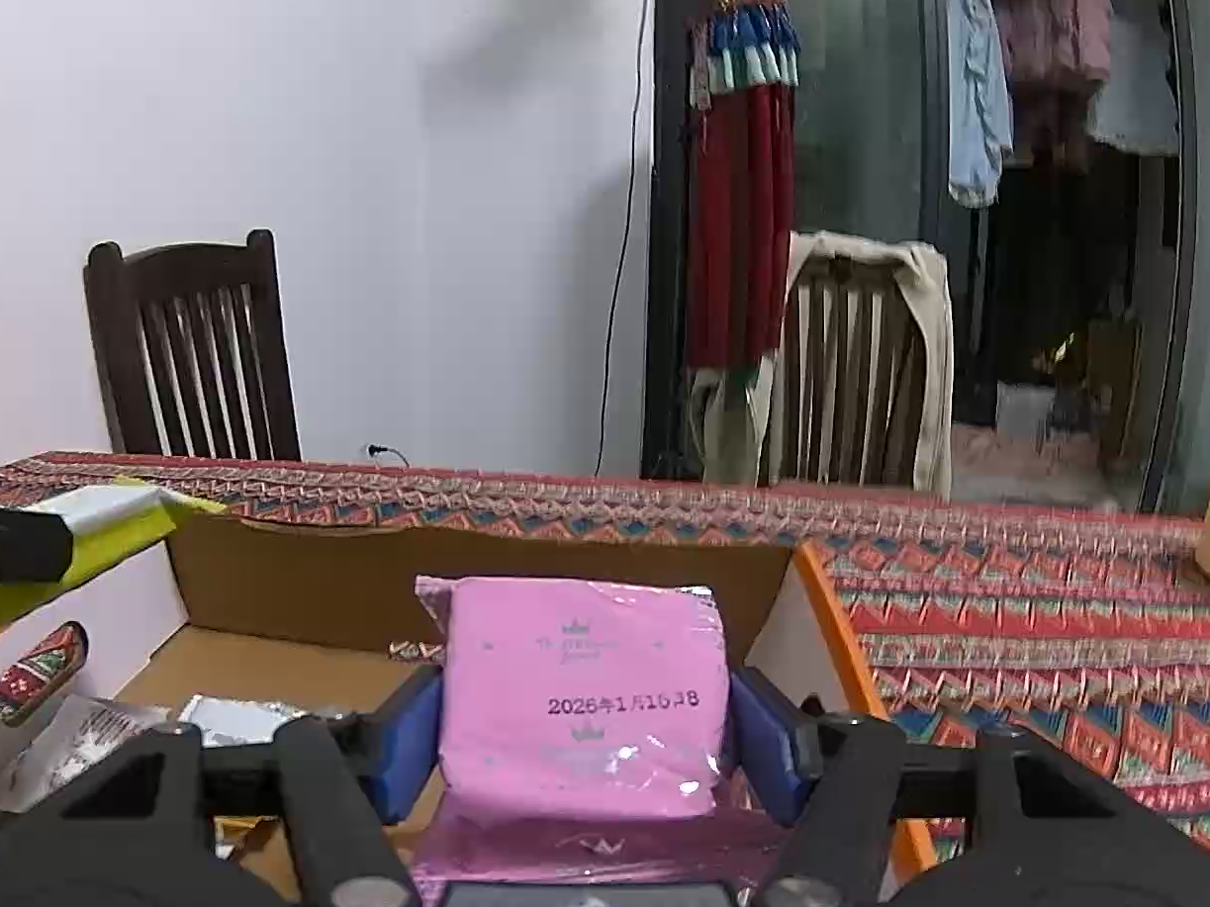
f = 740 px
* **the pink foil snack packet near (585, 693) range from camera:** 5 inches
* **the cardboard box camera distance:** 14 inches
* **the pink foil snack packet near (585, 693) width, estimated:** 2 inches
